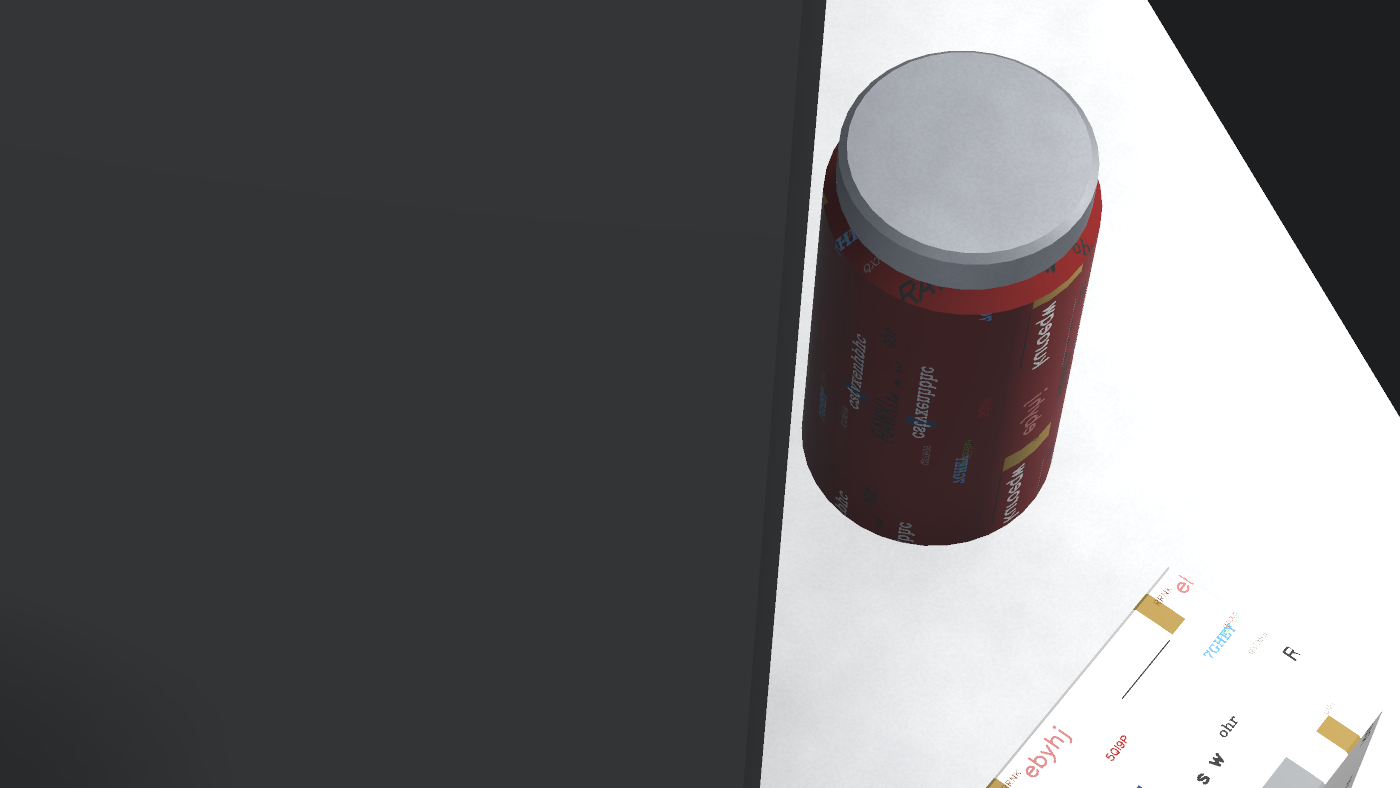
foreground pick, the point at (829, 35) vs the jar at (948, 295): the jar at (948, 295)
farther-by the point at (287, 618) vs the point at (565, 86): 14.6 cm
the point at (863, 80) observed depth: 108.5 cm
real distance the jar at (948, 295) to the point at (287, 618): 26.5 cm
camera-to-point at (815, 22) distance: 52.5 cm
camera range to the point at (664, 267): 57.3 cm
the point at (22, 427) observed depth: 62.4 cm
